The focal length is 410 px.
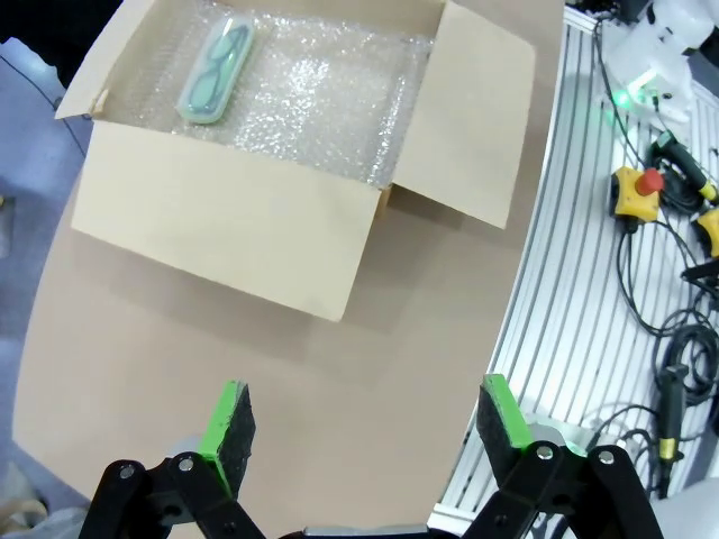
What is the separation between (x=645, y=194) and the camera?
54.8 cm

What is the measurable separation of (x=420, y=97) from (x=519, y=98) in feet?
0.390

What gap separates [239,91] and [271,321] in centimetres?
29.5

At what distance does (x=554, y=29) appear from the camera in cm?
49.9

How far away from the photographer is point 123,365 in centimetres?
43.8

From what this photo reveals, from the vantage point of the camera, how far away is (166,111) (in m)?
0.468

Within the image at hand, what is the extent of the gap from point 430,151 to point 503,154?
0.081 meters

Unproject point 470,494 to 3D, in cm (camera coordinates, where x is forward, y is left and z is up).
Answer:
(55.0, -17.1, -33.8)

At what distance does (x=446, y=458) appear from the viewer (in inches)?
16.70

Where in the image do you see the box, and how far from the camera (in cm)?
(225, 225), 37.3 cm

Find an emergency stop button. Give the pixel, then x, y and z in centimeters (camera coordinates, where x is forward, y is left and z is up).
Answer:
[634,191], at (56.1, -45.9, 14.0)

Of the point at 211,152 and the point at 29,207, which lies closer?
the point at 211,152

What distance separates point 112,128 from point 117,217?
10.2cm

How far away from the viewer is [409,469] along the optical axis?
0.423 m

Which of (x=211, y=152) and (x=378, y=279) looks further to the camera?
(x=378, y=279)

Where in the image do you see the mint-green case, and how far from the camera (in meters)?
(217, 71), 0.452 meters

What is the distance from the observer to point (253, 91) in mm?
472

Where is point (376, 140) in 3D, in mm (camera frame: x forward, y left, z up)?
(460, -21, 158)

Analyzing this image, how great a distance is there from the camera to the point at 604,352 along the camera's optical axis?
58.0 cm
